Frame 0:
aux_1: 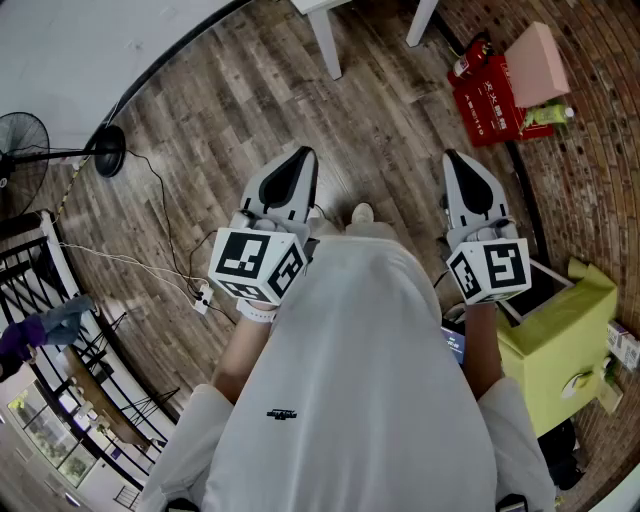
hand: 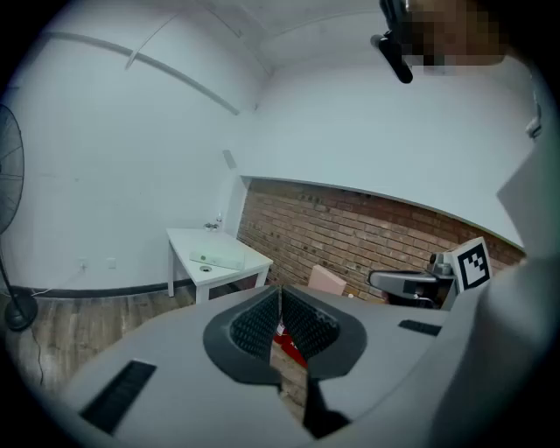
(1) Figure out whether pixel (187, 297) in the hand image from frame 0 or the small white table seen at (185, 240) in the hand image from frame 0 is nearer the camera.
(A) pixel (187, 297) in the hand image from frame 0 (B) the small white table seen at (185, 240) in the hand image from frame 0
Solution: (B) the small white table seen at (185, 240) in the hand image from frame 0
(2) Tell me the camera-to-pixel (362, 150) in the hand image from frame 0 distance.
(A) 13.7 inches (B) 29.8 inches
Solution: (B) 29.8 inches
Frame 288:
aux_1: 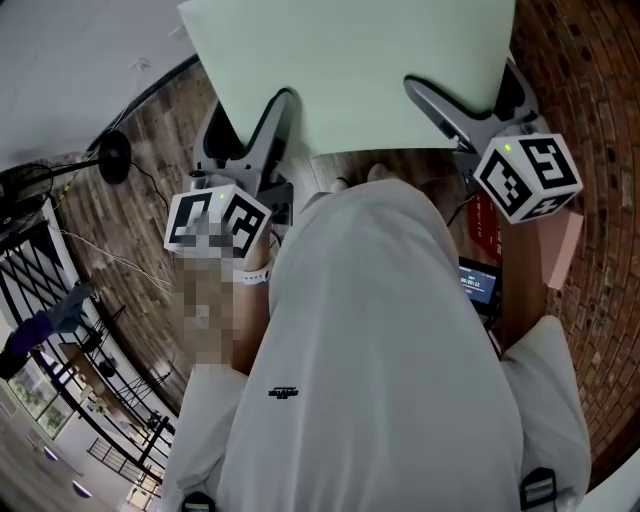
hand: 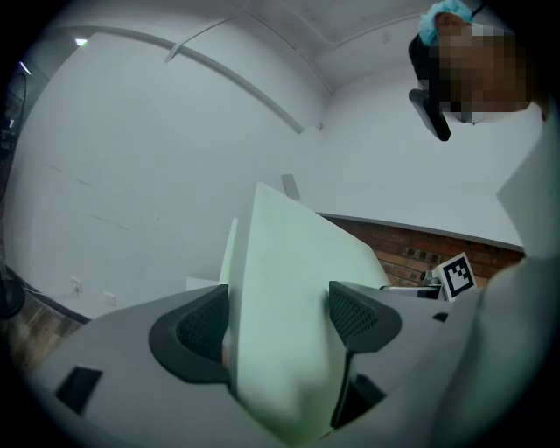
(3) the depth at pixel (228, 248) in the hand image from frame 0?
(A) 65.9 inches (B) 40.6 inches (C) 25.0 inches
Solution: (B) 40.6 inches
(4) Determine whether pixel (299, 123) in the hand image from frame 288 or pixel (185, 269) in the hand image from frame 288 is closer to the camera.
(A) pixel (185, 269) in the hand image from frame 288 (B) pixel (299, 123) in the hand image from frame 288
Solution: (A) pixel (185, 269) in the hand image from frame 288
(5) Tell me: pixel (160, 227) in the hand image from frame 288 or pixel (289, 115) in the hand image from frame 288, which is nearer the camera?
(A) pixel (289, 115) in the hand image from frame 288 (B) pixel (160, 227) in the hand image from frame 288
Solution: (B) pixel (160, 227) in the hand image from frame 288
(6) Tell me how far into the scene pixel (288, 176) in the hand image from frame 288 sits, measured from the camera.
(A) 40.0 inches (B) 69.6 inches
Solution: (A) 40.0 inches
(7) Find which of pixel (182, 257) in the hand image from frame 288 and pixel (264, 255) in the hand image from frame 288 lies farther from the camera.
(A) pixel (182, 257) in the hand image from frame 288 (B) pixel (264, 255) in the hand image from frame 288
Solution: (A) pixel (182, 257) in the hand image from frame 288
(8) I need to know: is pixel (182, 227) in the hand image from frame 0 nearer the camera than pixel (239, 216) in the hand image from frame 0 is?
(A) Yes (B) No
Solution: (A) Yes
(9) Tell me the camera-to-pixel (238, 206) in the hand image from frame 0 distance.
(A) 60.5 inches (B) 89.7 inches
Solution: (A) 60.5 inches
